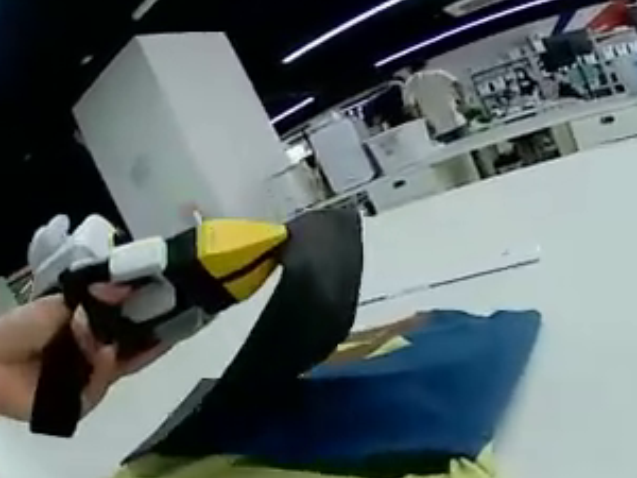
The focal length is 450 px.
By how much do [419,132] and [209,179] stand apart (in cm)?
134.7

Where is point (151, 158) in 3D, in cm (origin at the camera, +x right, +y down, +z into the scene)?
(-116.9, -61.9, 302.2)

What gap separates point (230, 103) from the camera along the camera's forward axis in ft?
10.748

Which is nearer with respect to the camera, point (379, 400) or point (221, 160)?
point (379, 400)

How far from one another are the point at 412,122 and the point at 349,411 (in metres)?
2.397

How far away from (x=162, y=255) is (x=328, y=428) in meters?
0.145

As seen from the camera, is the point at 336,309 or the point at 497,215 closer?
the point at 336,309

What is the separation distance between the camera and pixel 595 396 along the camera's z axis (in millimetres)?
186

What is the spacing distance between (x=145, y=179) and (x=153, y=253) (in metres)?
3.143

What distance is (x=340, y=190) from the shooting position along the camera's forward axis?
2.614 meters

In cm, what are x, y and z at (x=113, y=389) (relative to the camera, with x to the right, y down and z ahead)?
(-35.7, 24.4, 68.4)

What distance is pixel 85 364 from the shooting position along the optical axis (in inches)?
9.29

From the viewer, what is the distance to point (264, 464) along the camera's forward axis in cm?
25.6

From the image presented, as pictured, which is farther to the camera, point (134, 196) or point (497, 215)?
point (134, 196)

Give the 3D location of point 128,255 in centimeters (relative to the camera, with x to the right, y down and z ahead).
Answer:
(-10.2, 0.5, 22.8)

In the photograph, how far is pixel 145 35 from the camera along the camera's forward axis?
285.2 centimetres

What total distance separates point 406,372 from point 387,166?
2245mm

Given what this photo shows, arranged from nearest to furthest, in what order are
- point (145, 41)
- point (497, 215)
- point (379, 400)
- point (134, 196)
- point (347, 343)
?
1. point (379, 400)
2. point (347, 343)
3. point (497, 215)
4. point (145, 41)
5. point (134, 196)

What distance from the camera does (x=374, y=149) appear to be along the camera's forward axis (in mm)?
2449

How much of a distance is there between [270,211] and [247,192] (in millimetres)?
214

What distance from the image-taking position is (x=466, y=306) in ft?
1.208

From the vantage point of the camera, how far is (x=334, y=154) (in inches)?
100.07

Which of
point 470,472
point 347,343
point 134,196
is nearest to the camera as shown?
point 470,472
